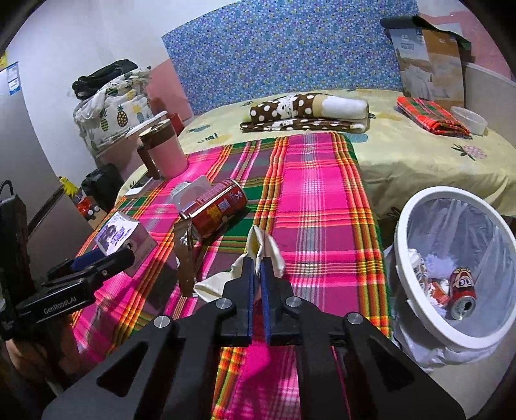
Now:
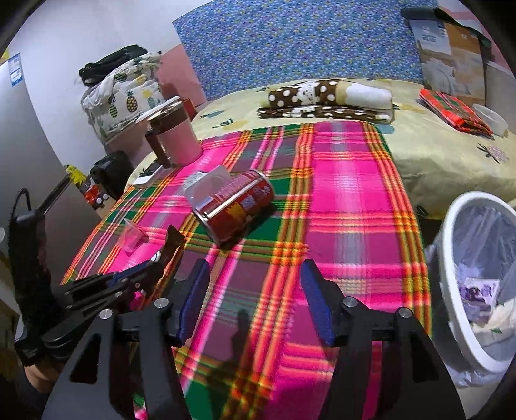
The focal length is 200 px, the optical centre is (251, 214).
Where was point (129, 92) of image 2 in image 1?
[120, 107]
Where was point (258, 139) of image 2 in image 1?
[238, 153]
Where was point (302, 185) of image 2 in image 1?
[272, 191]
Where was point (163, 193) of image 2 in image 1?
[153, 201]
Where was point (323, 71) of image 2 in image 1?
[304, 84]
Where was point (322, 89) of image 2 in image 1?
[300, 103]
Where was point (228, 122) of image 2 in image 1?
[213, 136]
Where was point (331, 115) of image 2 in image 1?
[308, 128]
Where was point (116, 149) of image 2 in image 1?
[106, 162]
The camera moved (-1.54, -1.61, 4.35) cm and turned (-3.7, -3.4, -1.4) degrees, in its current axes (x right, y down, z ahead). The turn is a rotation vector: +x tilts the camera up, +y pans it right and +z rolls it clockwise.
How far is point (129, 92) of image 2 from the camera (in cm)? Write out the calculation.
In image 1: (120, 107)
Lens distortion: too large to triangulate
Depth by eye ≈ 77.5 cm
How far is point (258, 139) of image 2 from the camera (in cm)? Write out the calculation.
In image 1: (238, 153)
Lens distortion: small
Corrected for the turn = (238, 153) rotated by (3.7, 3.4, 1.4) degrees = (251, 139)
Disparity in x = 251 − 258 = -7 px, too small to triangulate
Depth by eye ≈ 38.6 cm
